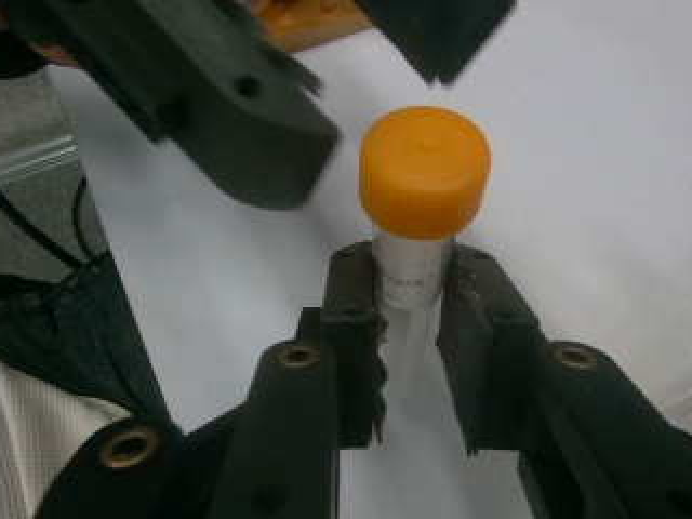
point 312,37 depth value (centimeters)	30
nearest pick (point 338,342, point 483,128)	point 338,342
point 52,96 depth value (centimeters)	126
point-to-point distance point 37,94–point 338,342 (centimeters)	152
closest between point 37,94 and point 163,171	point 163,171
